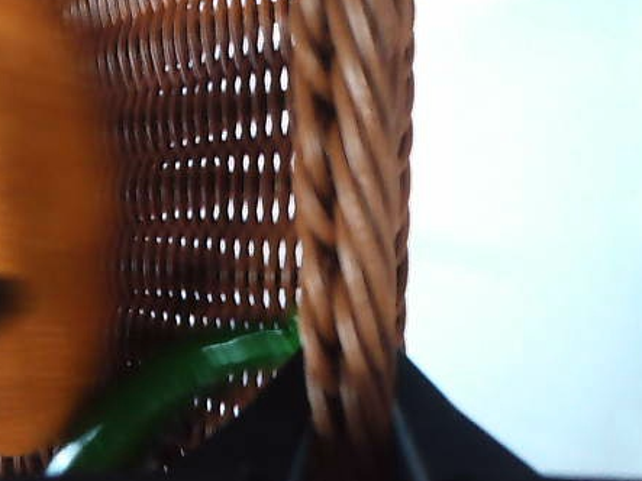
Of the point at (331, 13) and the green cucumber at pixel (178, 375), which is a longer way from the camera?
That would be the green cucumber at pixel (178, 375).
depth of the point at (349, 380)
Estimated at 95 millimeters.
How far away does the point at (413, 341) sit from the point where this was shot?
Approximately 325 millimeters.
